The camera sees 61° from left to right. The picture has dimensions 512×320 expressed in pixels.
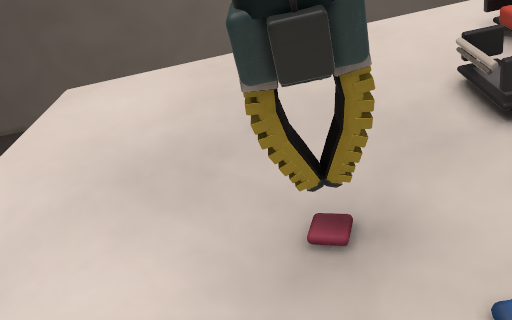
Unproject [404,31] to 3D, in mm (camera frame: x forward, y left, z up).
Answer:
(744, -252, 218)

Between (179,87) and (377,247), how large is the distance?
1.689 feet

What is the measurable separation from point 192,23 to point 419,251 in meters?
2.45

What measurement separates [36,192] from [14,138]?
8.725 ft

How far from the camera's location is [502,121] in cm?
44.5

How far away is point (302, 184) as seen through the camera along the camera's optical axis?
31.5 cm

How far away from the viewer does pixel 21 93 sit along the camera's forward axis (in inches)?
109.94

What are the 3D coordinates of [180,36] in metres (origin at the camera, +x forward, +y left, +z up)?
(2.603, 0.449, 0.734)

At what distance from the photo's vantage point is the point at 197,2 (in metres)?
2.50

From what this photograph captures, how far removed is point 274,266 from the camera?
0.34 metres

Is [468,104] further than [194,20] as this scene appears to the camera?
No

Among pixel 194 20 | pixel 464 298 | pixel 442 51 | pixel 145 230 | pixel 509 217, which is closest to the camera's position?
pixel 464 298

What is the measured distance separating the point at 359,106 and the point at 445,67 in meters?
0.36

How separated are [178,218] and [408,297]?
0.740 feet

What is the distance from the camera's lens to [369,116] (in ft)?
0.95

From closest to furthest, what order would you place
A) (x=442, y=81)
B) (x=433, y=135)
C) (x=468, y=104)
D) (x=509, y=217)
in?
(x=509, y=217)
(x=433, y=135)
(x=468, y=104)
(x=442, y=81)

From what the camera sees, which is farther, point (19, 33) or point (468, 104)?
point (19, 33)

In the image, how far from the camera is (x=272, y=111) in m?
0.29

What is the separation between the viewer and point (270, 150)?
308mm

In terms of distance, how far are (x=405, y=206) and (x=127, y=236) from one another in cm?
25.7

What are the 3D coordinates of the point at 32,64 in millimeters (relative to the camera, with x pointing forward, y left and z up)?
(2694, 1375, 587)

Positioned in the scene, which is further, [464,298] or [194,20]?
[194,20]

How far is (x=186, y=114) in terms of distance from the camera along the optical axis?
0.65m
